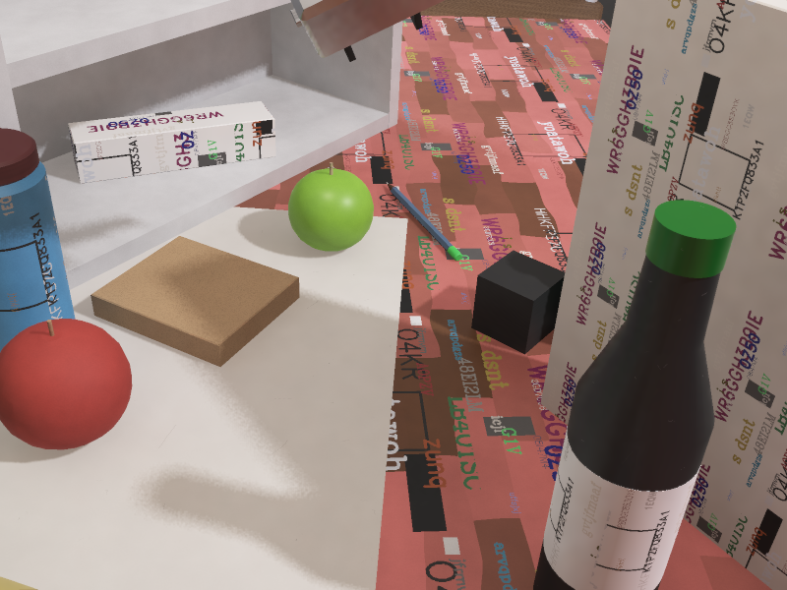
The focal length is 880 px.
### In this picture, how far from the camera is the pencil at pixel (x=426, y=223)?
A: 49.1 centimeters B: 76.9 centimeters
B

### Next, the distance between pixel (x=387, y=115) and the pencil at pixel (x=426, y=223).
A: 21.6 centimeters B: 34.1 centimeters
A

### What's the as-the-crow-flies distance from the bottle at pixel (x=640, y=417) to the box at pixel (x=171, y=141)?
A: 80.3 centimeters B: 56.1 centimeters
B

